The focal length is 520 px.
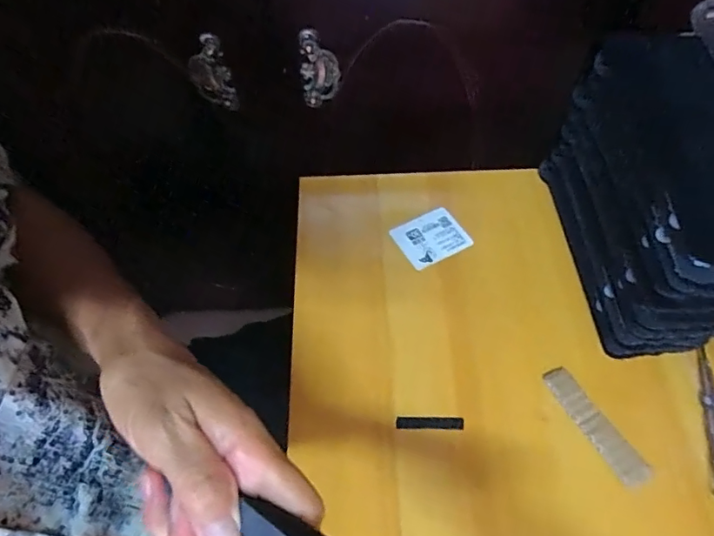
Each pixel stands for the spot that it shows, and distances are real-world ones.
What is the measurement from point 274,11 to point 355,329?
0.32m

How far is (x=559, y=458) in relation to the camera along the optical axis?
13.97 inches

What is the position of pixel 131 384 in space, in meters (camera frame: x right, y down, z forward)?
(-0.097, 0.050, 0.226)

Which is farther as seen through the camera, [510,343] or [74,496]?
[510,343]

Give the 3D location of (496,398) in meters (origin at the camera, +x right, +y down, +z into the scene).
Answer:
(0.101, 0.094, 0.378)

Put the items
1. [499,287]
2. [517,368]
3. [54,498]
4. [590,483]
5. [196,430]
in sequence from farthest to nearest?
[499,287]
[517,368]
[590,483]
[54,498]
[196,430]

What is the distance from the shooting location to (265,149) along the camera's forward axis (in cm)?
59.4

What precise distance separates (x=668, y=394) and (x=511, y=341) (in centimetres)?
11.4

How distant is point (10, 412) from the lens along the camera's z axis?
24.2 centimetres

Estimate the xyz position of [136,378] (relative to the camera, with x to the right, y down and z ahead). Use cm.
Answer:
(-9.6, 4.8, 22.7)

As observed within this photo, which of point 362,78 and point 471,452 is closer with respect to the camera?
point 471,452

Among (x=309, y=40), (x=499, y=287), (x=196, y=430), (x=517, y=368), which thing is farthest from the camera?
(x=309, y=40)

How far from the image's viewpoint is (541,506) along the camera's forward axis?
33.8 cm

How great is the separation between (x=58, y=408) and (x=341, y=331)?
0.661 feet

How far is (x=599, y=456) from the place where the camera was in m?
0.35

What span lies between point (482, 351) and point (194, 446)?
24.7cm

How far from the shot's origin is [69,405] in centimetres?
27.1

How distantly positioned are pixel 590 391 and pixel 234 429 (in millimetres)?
276

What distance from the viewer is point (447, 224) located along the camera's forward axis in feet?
1.56

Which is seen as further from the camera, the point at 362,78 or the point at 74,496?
the point at 362,78

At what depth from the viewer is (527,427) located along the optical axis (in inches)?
14.39

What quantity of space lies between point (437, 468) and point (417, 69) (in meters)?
0.41

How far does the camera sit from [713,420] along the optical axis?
36.1 centimetres
